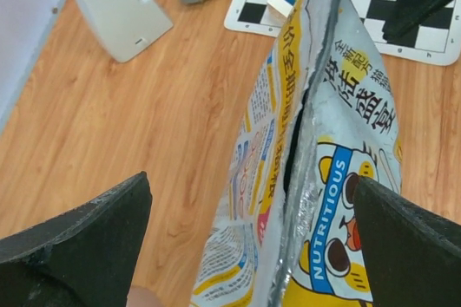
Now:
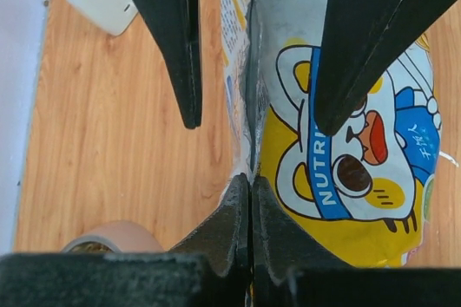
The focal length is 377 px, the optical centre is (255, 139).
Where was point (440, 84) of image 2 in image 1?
[403, 186]
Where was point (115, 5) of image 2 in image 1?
[129, 36]
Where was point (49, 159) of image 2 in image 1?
[16, 160]
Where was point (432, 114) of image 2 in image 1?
hidden
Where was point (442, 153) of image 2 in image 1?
hidden
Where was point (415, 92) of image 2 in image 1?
hidden
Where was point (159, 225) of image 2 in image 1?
hidden
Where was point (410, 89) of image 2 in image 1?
hidden
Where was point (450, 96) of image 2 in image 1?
[405, 197]
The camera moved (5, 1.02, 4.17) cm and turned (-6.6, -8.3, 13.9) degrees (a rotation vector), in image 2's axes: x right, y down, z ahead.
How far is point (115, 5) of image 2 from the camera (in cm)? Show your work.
In image 1: (129, 36)
Lens distortion: small
Corrected for the turn = (129, 36) rotated by (6.6, 8.3, -13.9) degrees = (158, 20)
Parallax in x = 158 − 115 = 43 px
Pixels from centre = 158 − 255 = -97 px
Depth = (focal length × move right − pixels from centre × move ahead) ÷ parallax = (377 × 5 − (-97) × 4.17) ÷ 43 = (1885 − (-404.49)) ÷ 43 = 2289.49 ÷ 43 = 53.2 cm
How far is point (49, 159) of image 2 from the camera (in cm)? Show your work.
In image 1: (16, 160)
Lens distortion: small
Corrected for the turn = (16, 160) rotated by (6.6, 8.3, -13.9) degrees = (93, 163)
Parallax in x = 93 − 49 = 44 px
Pixels from centre = 93 − 255 = -162 px
Depth = (focal length × move right − pixels from centre × move ahead) ÷ parallax = (377 × 5 − (-162) × 4.17) ÷ 44 = (1885 − (-675.54)) ÷ 44 = 2560.54 ÷ 44 = 58.2 cm
